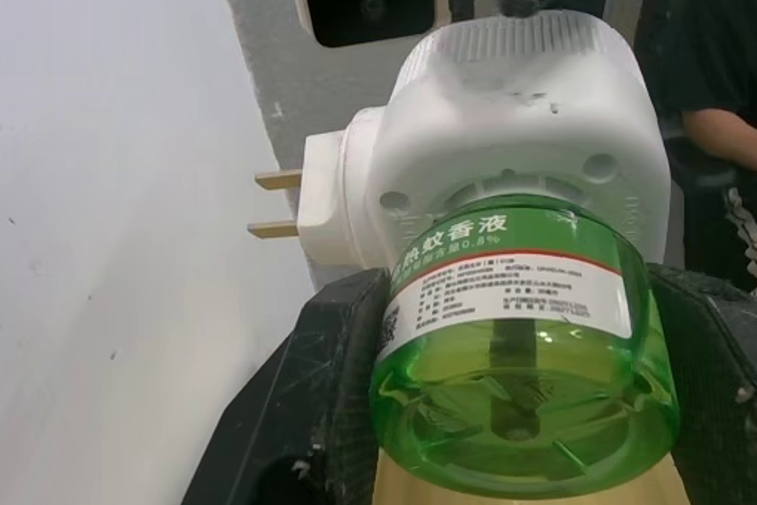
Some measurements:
> distance from camera to the liquid bottle @ <521, 382>?
2.7 in.
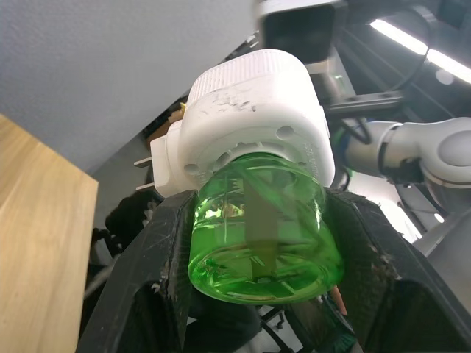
> distance from camera to the translucent green bottle @ <263, 249>?
2.8 in.
